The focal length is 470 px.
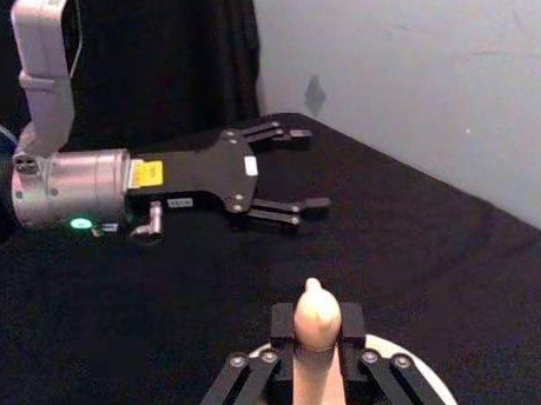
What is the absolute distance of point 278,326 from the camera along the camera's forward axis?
5.87 inches

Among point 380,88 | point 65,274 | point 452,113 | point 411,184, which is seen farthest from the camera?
point 380,88

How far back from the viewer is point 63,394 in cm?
35.0

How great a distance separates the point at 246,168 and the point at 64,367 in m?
0.209

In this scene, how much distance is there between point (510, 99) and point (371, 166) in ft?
0.704

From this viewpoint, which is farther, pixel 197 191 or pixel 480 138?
pixel 480 138

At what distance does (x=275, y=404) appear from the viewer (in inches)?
5.40

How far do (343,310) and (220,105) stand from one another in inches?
34.47

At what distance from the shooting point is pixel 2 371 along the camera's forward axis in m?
0.373

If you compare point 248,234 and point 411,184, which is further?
point 411,184

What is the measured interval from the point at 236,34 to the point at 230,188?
65.9 cm

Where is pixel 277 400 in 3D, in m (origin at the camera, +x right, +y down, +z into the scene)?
(0.002, 0.057, 0.137)

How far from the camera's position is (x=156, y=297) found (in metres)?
0.441

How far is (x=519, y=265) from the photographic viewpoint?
1.389 feet

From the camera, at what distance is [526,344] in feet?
1.141

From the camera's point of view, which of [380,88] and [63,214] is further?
[380,88]

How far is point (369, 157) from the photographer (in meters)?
0.662

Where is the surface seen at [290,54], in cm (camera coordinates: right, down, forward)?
(3.7, -27.1, 83.2)

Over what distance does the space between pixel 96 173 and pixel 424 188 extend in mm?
389

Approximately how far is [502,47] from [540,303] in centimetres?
25.0

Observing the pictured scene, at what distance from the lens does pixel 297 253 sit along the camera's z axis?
0.482 metres

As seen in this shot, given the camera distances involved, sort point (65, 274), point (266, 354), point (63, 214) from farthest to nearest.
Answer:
point (65, 274), point (63, 214), point (266, 354)

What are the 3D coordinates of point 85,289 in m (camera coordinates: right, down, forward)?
(-0.177, 0.082, 0.459)
